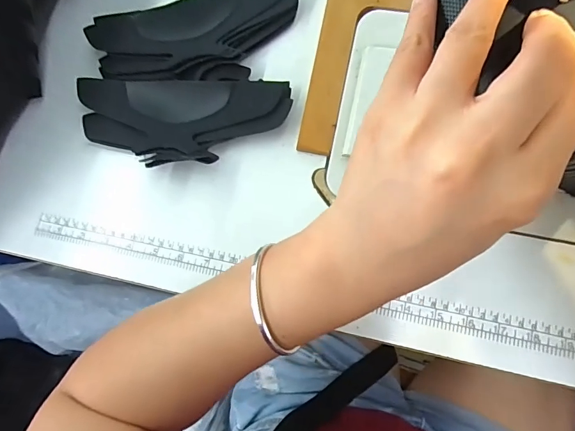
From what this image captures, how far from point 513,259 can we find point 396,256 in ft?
0.71

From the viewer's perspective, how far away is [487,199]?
132 mm

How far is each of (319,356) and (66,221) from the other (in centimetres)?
32.0

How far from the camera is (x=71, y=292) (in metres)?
0.58

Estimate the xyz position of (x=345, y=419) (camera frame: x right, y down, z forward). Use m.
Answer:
(0.061, 0.215, 0.418)

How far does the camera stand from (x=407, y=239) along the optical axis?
15.7 centimetres

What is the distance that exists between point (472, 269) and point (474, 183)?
226 millimetres

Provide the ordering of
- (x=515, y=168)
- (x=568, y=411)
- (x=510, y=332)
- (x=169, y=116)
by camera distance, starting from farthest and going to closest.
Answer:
1. (x=568, y=411)
2. (x=169, y=116)
3. (x=510, y=332)
4. (x=515, y=168)

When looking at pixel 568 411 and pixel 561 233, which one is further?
pixel 568 411

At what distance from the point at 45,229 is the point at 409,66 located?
375 millimetres

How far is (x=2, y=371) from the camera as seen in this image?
0.65 m

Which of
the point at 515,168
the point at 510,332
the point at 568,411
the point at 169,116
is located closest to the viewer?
the point at 515,168

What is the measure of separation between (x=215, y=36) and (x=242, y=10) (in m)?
0.04

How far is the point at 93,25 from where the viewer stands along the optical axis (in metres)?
0.42

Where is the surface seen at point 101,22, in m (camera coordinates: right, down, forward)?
(-0.188, -0.195, 0.416)

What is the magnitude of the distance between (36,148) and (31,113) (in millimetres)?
36

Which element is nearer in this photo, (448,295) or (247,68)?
(448,295)

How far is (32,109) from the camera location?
16.33 inches

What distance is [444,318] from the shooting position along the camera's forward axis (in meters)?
0.33

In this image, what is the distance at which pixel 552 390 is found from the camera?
0.46 metres

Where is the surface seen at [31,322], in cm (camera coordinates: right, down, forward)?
(-35.6, 15.0, 57.9)

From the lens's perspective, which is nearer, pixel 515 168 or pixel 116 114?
pixel 515 168

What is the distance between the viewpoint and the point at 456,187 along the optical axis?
13.4cm
